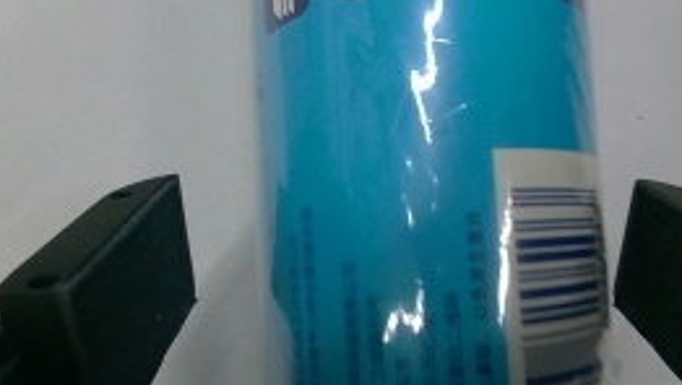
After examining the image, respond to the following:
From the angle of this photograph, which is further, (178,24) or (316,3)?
(178,24)

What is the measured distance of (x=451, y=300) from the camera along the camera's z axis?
7.3 cm

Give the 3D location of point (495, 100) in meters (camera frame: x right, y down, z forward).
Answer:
(0.021, -0.013, 0.077)

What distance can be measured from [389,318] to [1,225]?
0.344 ft

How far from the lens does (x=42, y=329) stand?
2.68 inches

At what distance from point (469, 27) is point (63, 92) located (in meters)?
0.102

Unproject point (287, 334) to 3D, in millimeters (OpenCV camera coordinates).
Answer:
(-8, 21, 84)

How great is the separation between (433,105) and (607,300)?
0.041 meters

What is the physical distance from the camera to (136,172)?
136 mm

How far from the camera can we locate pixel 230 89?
0.138 metres

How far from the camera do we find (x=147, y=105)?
138 millimetres

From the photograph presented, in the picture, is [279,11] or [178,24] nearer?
[279,11]

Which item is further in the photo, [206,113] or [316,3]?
[206,113]

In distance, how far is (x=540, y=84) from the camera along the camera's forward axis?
0.259 ft

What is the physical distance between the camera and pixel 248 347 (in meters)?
0.130

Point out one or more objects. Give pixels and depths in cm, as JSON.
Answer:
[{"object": "tube", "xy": [428, 172], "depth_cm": 7.6}]

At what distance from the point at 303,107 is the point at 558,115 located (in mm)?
37

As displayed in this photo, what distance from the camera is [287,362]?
0.274 ft
